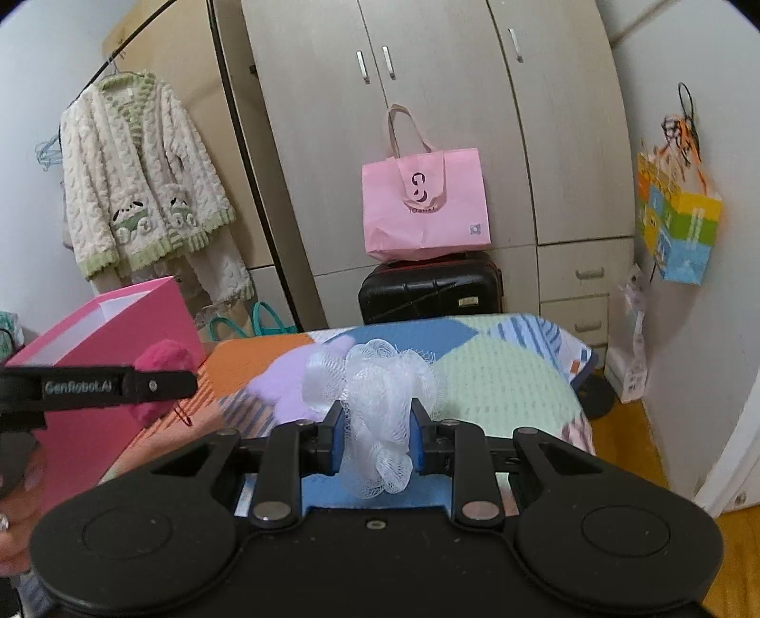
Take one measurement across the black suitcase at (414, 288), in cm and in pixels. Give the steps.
Physical span ≈ 35.3 cm
Edges: (359, 293), (501, 281)
Span in pixels = sqrt((501 - 359)^2 + (293 - 281)^2) = 143 px
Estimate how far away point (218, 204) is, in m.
1.014
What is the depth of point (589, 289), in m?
0.961
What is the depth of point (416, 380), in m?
0.144
